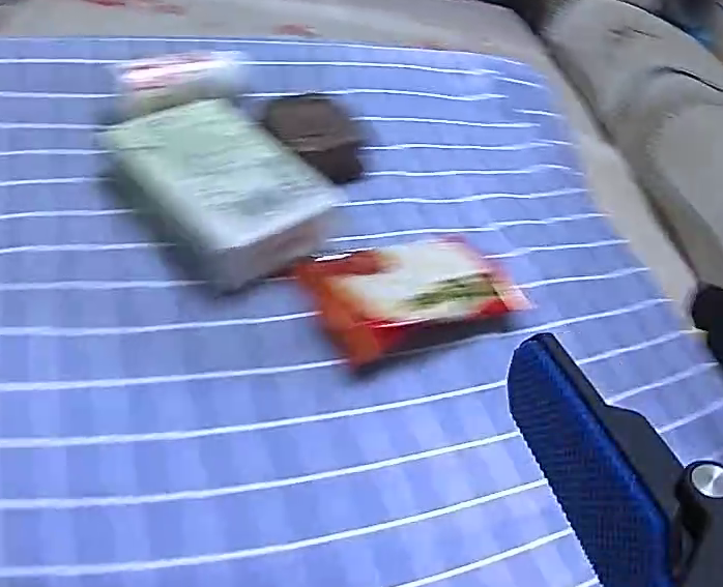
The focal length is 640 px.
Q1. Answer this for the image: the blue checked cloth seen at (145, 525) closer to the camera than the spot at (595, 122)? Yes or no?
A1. Yes

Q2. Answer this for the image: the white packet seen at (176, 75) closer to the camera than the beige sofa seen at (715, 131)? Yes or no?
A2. Yes

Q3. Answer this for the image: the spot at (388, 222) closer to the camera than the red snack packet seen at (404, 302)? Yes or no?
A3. No

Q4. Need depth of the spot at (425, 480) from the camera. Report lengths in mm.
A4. 257 mm or so.

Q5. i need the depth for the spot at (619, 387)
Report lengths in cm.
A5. 32.1 cm.

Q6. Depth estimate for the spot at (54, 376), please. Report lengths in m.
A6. It's about 0.241 m away.

